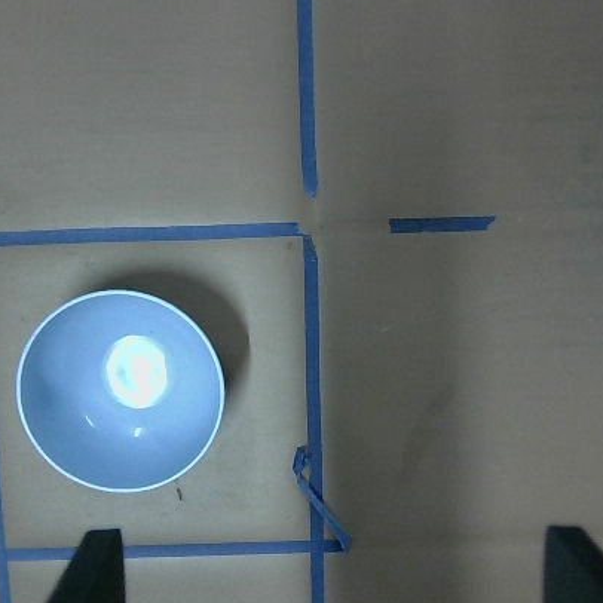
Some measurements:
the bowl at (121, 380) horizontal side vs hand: left
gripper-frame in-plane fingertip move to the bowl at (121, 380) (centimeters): left 13.1; down 4.5
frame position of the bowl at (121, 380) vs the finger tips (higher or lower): higher
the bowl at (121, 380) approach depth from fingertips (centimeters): 33.2
